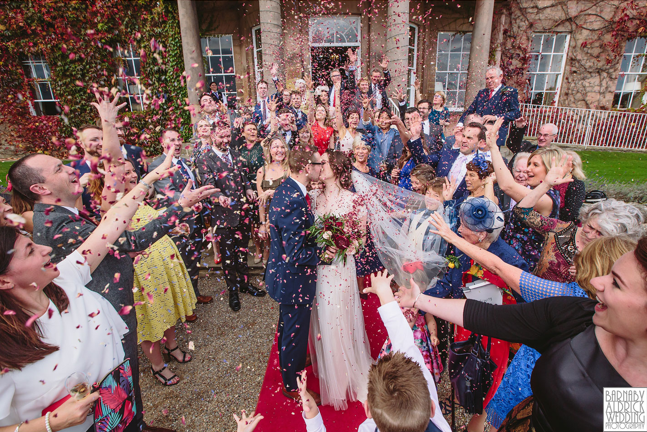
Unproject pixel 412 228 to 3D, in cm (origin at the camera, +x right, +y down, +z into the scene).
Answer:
(83, 11, 287)

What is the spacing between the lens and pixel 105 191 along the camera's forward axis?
243 centimetres

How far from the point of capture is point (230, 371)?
321 centimetres

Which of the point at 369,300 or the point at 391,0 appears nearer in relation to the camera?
the point at 369,300

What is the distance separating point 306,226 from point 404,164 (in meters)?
2.86

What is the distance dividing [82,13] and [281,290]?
12.6 metres

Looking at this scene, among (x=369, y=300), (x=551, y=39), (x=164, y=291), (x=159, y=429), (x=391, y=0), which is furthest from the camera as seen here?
(x=551, y=39)

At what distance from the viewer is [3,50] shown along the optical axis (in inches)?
393

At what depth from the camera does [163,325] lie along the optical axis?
3.08m

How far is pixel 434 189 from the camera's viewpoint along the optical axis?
309 centimetres

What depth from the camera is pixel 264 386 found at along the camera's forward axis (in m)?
3.02

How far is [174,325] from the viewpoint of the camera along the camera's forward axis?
321cm

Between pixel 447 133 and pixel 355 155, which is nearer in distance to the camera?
pixel 355 155

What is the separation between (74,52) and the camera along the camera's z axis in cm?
1003

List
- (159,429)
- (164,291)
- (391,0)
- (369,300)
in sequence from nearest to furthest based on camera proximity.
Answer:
(159,429)
(164,291)
(369,300)
(391,0)

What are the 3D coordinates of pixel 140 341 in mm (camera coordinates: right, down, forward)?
(-1800, 1229, 2999)

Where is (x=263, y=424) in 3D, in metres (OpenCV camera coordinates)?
(-0.52, 1.83, 2.66)

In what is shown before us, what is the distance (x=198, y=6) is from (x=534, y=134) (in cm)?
1296

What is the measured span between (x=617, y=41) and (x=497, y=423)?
601 inches

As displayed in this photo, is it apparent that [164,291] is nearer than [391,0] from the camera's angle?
Yes

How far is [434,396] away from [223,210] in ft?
11.4

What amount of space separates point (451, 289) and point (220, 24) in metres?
12.4

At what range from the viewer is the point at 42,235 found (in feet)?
6.32
